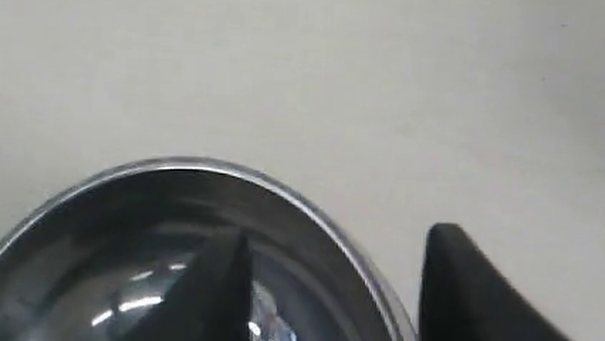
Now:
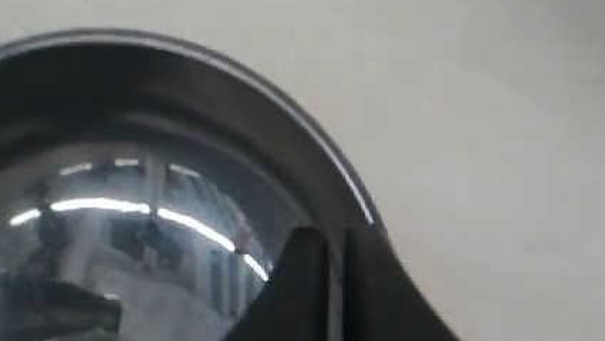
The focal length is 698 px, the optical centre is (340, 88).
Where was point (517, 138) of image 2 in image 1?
[523, 221]
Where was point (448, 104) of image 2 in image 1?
[458, 192]
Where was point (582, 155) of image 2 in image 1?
[583, 235]
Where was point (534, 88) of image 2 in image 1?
[535, 175]
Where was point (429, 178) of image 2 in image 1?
hidden
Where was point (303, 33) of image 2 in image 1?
[325, 133]
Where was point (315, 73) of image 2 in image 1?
[338, 168]
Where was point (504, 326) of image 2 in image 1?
out of view
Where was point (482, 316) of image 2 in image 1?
out of view
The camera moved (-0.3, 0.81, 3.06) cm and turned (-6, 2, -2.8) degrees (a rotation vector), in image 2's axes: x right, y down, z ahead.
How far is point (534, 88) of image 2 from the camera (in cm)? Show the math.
Same point in image 1: (535, 175)
Lens distortion: small
With the camera's turn undone = (535, 175) rotated by (6, -2, 2.8) degrees = (505, 110)
Shift in x = 505 − 534 = -29 px
Pixels from centre = 505 − 340 = 165 px
Depth = (focal length × move right − pixels from centre × move ahead) / shift = (698 × (-0.3) − 165 × 3.06) / (-29) = (-209.4 − 504.9) / (-29) = -714.3 / (-29) = 24.6 cm
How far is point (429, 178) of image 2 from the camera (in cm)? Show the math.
Same point in image 1: hidden, so can't triangulate
Depth ≈ 23.1 cm
